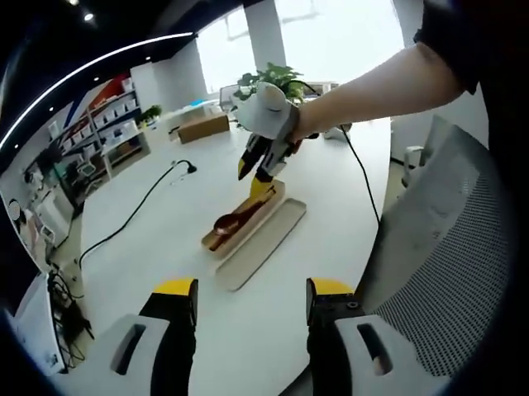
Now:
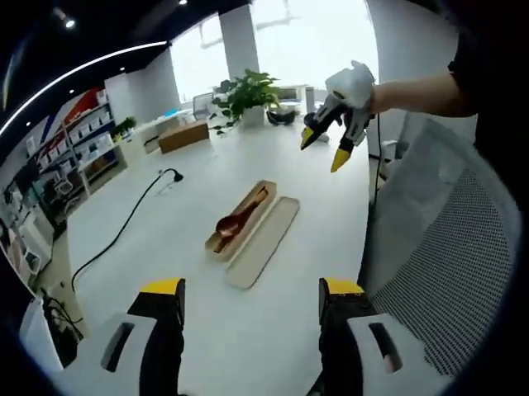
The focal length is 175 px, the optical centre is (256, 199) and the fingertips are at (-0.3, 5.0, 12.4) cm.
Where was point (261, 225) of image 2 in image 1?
[263, 225]
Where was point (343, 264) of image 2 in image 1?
[346, 267]
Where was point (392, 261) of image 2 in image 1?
[402, 267]
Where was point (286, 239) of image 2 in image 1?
[287, 241]
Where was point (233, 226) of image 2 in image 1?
[232, 224]
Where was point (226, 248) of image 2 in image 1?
[222, 246]
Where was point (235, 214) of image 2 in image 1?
[237, 212]
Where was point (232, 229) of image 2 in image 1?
[231, 228]
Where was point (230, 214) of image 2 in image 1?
[231, 212]
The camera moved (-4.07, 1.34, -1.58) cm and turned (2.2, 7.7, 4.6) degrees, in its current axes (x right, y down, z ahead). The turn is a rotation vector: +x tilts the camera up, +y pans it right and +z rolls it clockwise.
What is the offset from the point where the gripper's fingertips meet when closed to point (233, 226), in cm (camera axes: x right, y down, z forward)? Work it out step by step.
Match in image 1: (232, 224)
Lens distortion: small
Without the rotation = (232, 224) rotated by (-2.2, -7.7, -4.6) degrees = (210, 235)
Parallax in x = 210 - 233 = -23 px
Pixels from centre = 210 - 256 = -46 px
Depth = (focal length * move right - pixels from centre * move ahead) / parallax = (175 * (-4.07) - (-46) * (-1.58)) / (-23) = (-712.25 - 72.68) / (-23) = -784.93 / (-23) = 34.1 cm
Right of the camera = (x - centre x) * depth / focal length = (233 - 256) * 34.1 / 175 = -4.5 cm
Down from the camera = (y - centre y) * depth / focal length = (226 - 199) * 34.1 / 175 = 5.3 cm
From the fingertips = (right, down, depth) - fingertips = (-4.5, 5.3, 34.1) - (-0.3, 5.0, 12.4) = (-4.2, 0.3, 21.7) cm
Between the fingers? no
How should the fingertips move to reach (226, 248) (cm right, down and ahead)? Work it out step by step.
Match in image 1: (222, 246)
Lens distortion: small
Without the rotation = (222, 246) rotated by (-2.2, -7.7, -4.6) degrees = (201, 259)
Parallax in x = 201 - 226 = -25 px
Pixels from centre = 201 - 256 = -55 px
Depth = (focal length * move right - pixels from centre * move ahead) / parallax = (175 * (-4.07) - (-55) * (-1.58)) / (-25) = (-712.25 - 86.9) / (-25) = -799.15 / (-25) = 32.0 cm
Right of the camera: about -5.8 cm
Down from the camera: about 9.3 cm
From the fingertips = (right, down, depth) - fingertips = (-5.8, 9.3, 32.0) - (-0.3, 5.0, 12.4) = (-5.5, 4.3, 19.6) cm
Between the fingers? no
